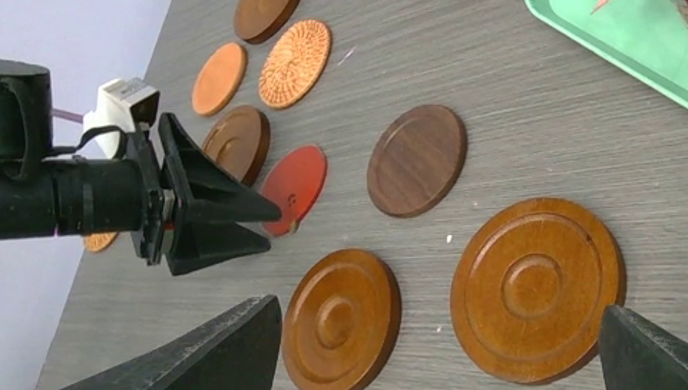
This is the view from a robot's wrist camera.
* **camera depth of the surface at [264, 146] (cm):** 61.8
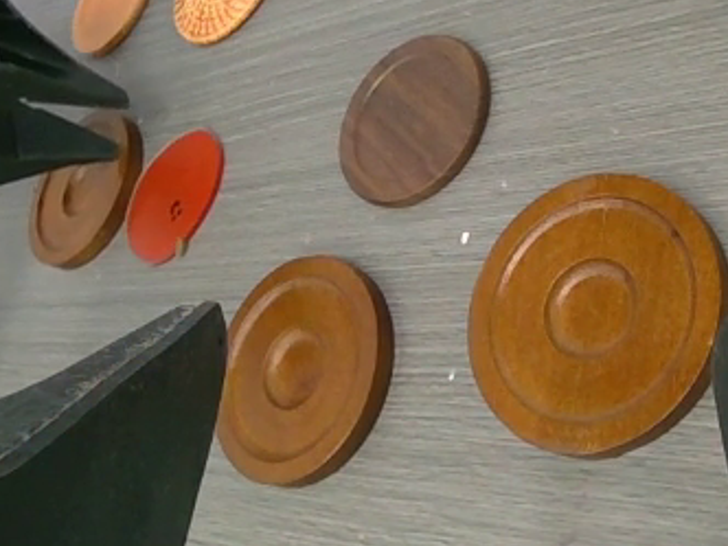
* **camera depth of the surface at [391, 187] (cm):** 45.3
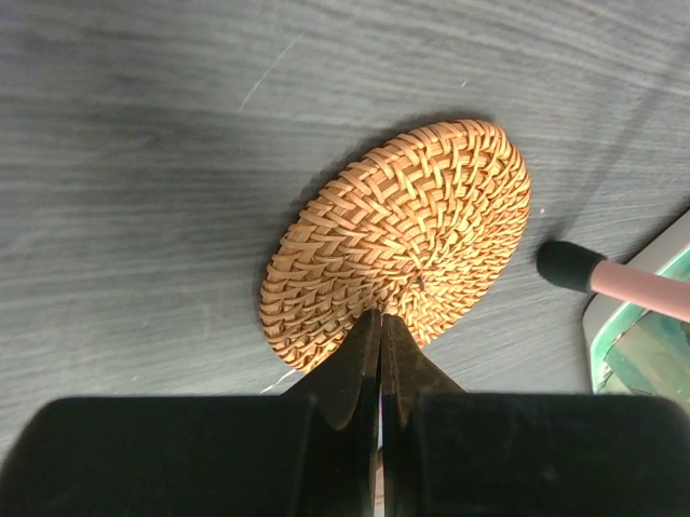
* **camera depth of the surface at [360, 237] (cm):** 12.2
